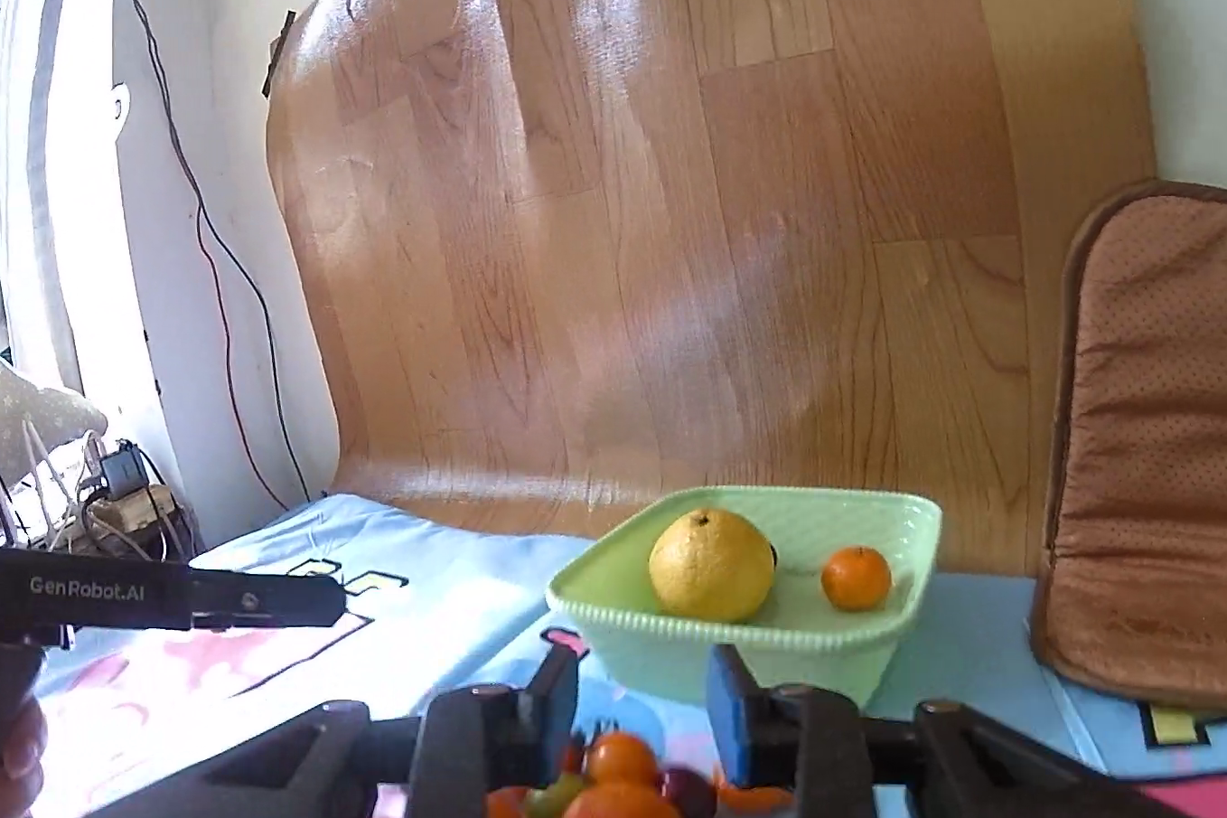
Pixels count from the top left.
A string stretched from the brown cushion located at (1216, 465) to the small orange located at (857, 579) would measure 23.8 cm.
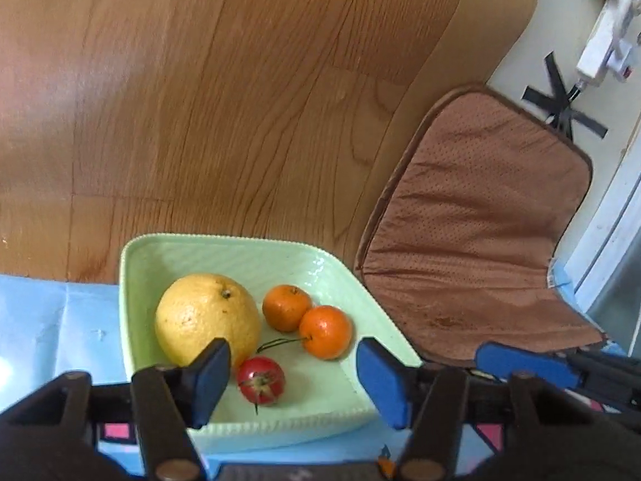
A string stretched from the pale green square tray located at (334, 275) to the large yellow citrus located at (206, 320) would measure 13.4 cm.
